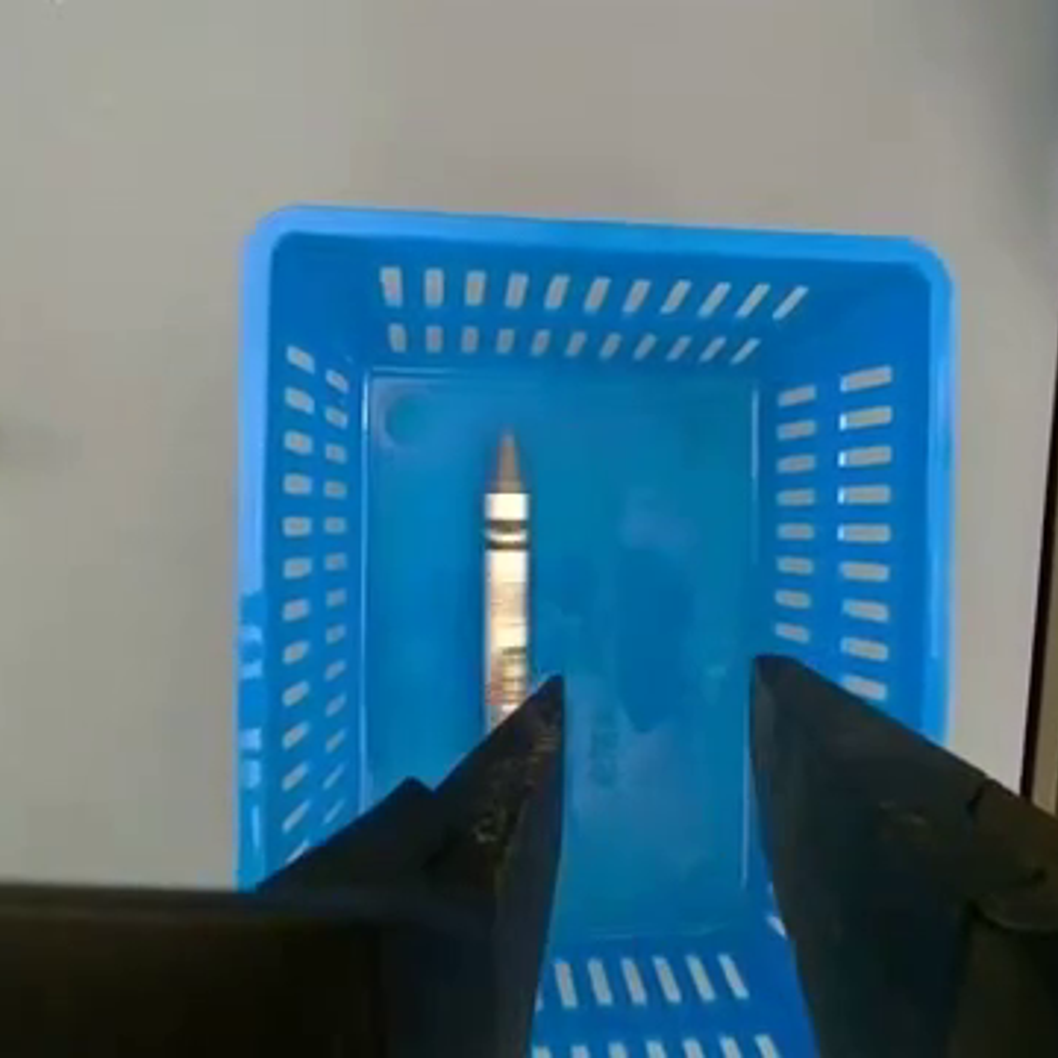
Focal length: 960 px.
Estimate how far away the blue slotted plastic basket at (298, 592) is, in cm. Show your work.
Physical size ≈ 11.3 cm
Edges: (236, 627), (947, 642)
Apparent size = sqrt((947 - 236)^2 + (642 - 627)^2) = 711 px
Distance from the camera = focal length * physical size / apparent size = 960 * 11.3 / 711 = 15.3 cm
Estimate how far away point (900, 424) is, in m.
0.164
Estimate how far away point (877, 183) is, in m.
0.216
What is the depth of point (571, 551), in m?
0.205
